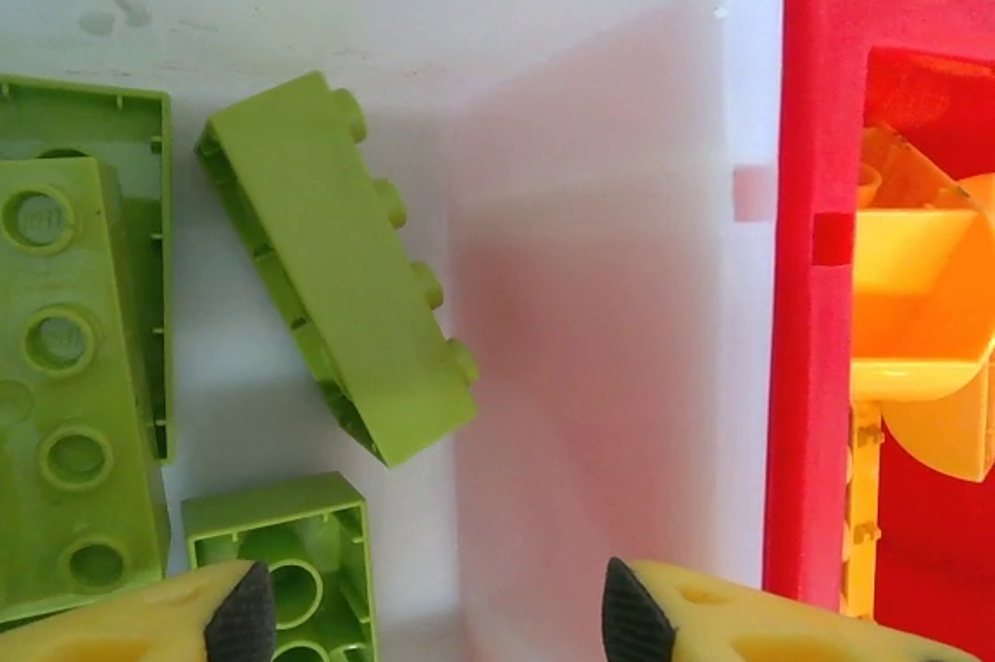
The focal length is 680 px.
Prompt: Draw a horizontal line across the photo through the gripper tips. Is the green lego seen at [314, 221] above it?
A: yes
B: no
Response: A

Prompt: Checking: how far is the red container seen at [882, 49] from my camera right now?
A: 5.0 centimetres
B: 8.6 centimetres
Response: B

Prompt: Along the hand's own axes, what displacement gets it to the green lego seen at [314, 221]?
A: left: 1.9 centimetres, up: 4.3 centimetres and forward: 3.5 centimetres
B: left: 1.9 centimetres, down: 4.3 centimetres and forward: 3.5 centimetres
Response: A

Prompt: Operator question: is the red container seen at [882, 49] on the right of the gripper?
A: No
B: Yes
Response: B

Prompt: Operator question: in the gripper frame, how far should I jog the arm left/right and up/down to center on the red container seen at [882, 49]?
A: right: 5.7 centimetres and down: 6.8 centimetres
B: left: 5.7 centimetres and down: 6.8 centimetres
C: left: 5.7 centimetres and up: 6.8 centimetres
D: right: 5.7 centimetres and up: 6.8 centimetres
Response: D

